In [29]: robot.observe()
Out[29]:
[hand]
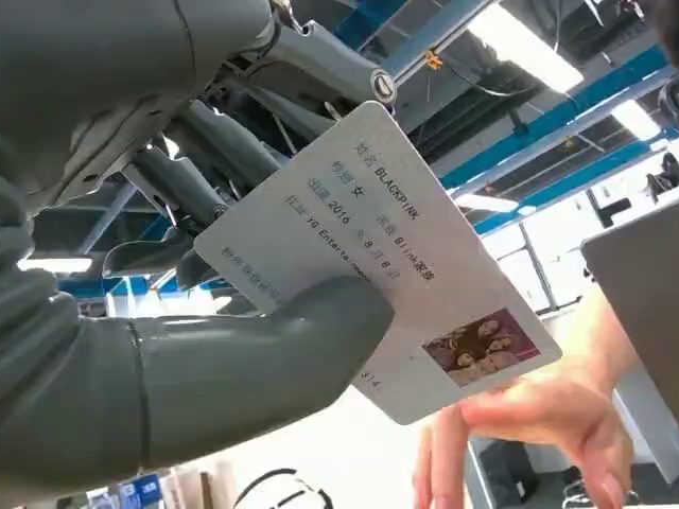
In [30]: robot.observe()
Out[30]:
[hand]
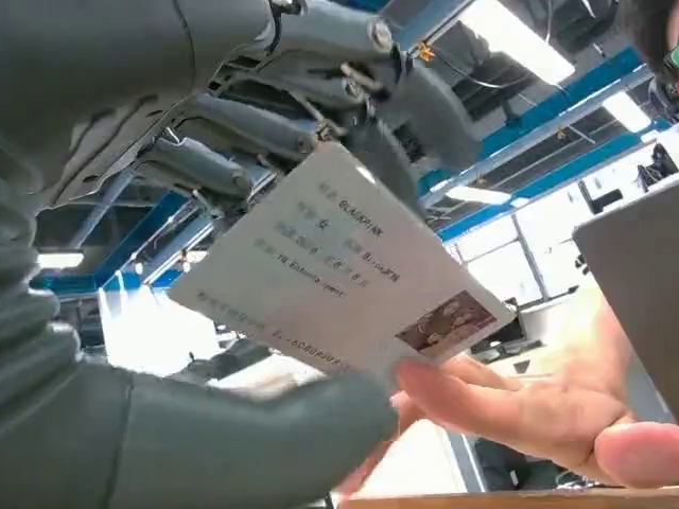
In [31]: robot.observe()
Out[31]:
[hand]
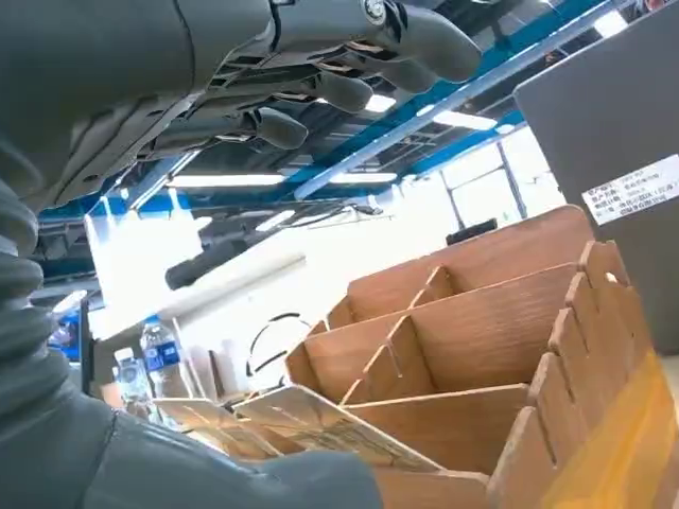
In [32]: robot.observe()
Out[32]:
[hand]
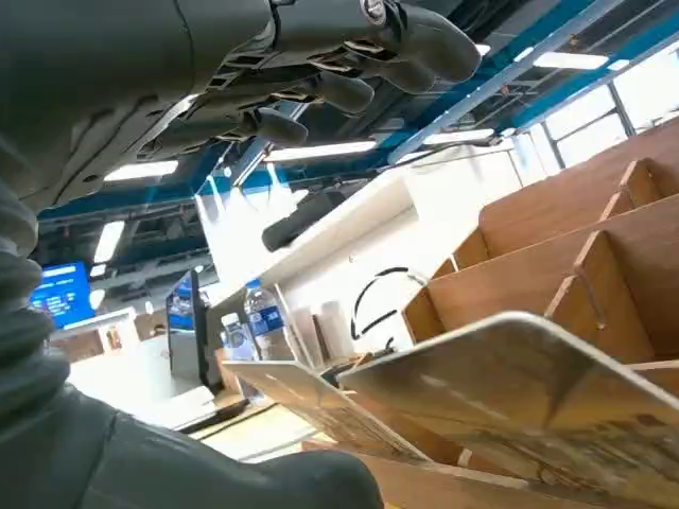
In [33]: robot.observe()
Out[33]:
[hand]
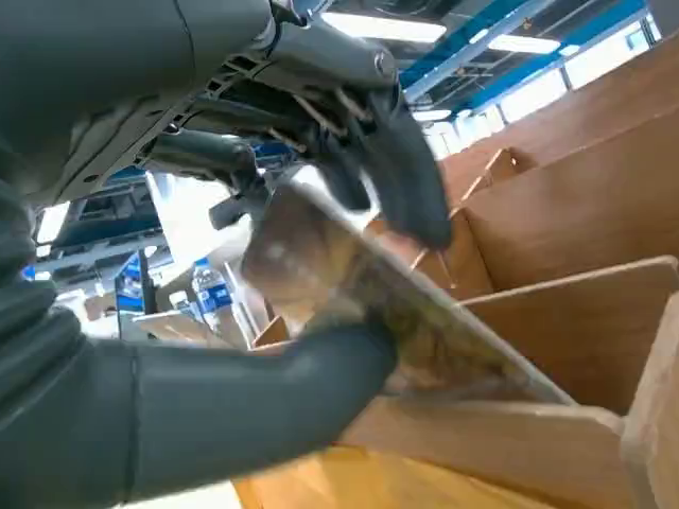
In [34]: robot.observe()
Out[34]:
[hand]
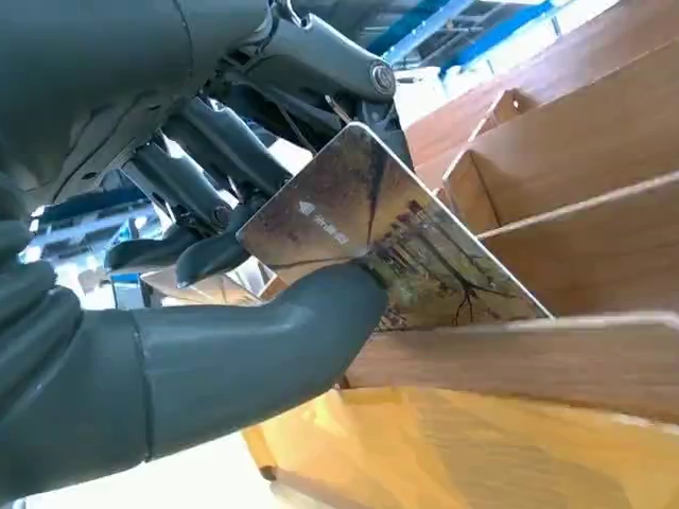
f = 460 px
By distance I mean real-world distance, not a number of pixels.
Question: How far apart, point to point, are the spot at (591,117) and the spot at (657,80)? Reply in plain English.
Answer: The distance of the spot at (591,117) from the spot at (657,80) is about 2.1 cm.

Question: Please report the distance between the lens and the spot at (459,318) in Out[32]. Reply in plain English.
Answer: The spot at (459,318) in Out[32] sits 22.5 cm from the camera.

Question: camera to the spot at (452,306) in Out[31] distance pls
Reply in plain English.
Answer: The camera's distance to the spot at (452,306) in Out[31] comes out to 23.6 cm.

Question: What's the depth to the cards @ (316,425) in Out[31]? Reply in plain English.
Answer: Relative to the camera, the cards @ (316,425) in Out[31] sits at a depth of 15.0 cm.

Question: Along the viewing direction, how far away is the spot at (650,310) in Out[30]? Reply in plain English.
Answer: The camera depth at the spot at (650,310) in Out[30] is 21.3 cm.

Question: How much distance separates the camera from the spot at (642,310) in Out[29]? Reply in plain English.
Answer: The picture puts the spot at (642,310) in Out[29] at a depth of 21.0 cm.

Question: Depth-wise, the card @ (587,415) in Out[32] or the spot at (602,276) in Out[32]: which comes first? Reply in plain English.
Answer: The nearer to the camera, of the card @ (587,415) in Out[32] and the spot at (602,276) in Out[32], is the card @ (587,415) in Out[32].

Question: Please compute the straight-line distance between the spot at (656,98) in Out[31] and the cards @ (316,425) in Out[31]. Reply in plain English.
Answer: From the spot at (656,98) in Out[31] to the cards @ (316,425) in Out[31] it is 29.4 cm.

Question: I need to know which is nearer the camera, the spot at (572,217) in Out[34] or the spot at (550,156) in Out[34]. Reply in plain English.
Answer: Comparing the spot at (572,217) in Out[34] and the spot at (550,156) in Out[34], the smaller distance from the camera belongs to the spot at (572,217) in Out[34].

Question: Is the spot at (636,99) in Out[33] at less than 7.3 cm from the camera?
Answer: nope

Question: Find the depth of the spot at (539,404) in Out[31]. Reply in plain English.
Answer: The spot at (539,404) in Out[31] sits 13.8 cm from the camera.

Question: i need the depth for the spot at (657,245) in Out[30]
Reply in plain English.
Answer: The camera is separated from the spot at (657,245) in Out[30] by 20.3 cm.

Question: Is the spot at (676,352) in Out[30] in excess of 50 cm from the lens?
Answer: nope

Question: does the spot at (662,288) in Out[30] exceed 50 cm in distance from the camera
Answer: nope

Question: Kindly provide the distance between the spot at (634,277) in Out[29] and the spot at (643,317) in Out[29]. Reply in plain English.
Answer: Taking depth into account, the spot at (634,277) in Out[29] and the spot at (643,317) in Out[29] are 2.1 cm apart.

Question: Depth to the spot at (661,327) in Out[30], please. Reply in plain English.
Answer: The camera is separated from the spot at (661,327) in Out[30] by 21.3 cm.

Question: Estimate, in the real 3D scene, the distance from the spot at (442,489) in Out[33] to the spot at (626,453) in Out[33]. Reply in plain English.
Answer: The Euclidean distance from the spot at (442,489) in Out[33] to the spot at (626,453) in Out[33] measures 5.1 cm.

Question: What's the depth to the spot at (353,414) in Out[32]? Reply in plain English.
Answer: The camera sees the spot at (353,414) in Out[32] at a depth of 11.9 cm.

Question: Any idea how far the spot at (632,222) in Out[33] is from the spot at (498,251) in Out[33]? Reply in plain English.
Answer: Going straight from the spot at (632,222) in Out[33] to the spot at (498,251) in Out[33] covers 5.2 cm.

